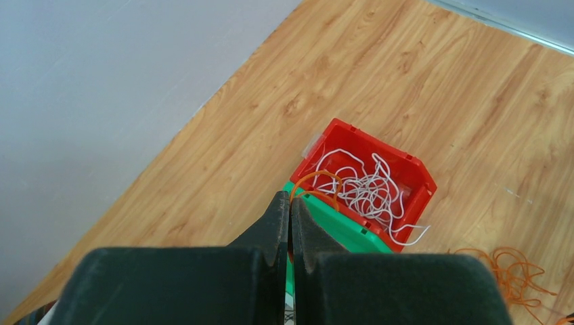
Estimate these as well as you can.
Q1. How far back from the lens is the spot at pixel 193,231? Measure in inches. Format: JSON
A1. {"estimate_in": 19.2}

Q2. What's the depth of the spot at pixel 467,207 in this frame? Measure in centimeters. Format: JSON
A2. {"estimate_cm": 44.3}

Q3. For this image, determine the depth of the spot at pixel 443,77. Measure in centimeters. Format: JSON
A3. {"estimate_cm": 53.1}

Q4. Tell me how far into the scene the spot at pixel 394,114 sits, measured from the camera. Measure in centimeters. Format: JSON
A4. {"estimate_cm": 51.7}

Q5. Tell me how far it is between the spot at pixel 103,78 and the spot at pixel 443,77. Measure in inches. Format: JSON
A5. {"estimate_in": 21.8}

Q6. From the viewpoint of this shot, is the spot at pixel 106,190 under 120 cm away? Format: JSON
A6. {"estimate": true}

